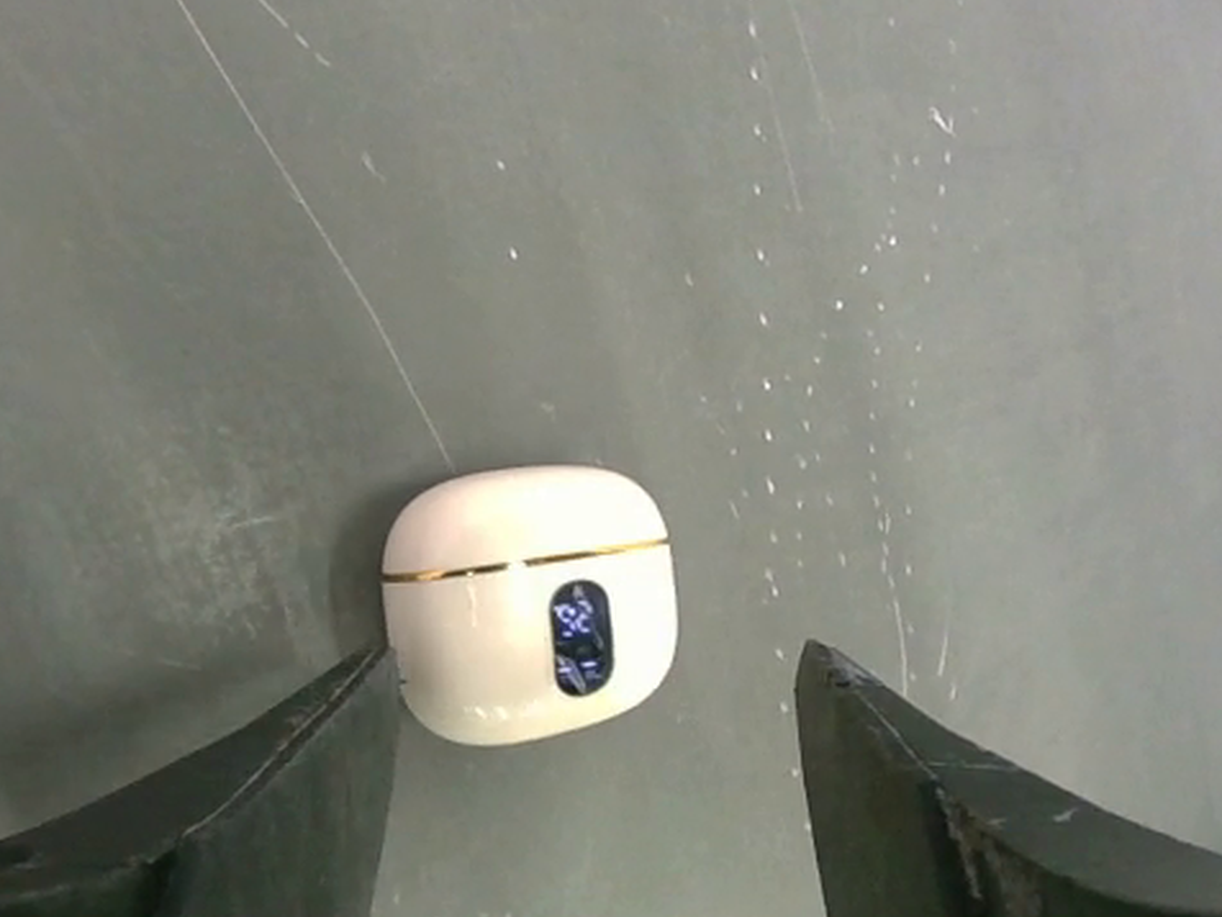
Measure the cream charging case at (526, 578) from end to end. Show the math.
Actual size ≈ 4.3 cm
Edge pixels: (509, 471), (552, 732)
Size in pixels = √((552 − 509)² + (732 − 471)²) = 265 px
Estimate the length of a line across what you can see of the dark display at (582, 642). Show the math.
Actual size ≈ 1.8 cm
Edge pixels: (577, 581), (586, 691)
Size in pixels = √((586 − 577)² + (691 − 581)²) = 110 px
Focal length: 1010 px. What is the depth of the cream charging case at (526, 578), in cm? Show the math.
Depth = focal length × actual size / size in pixels = 1010 × 4.3 / 265 = 16.4 cm
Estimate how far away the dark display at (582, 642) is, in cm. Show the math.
Depth = focal length × actual size / size in pixels = 1010 × 1.8 / 110 = 16.5 cm
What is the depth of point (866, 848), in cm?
11.1
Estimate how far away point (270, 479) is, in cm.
15.6
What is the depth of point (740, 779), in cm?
22.3
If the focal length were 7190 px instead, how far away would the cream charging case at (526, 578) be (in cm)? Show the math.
Depth = focal length × actual size / size in pixels = 7190 × 4.3 / 265 = 116.7 cm
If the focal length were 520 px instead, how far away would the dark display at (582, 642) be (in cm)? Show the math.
Depth = focal length × actual size / size in pixels = 520 × 1.8 / 110 = 8.5 cm
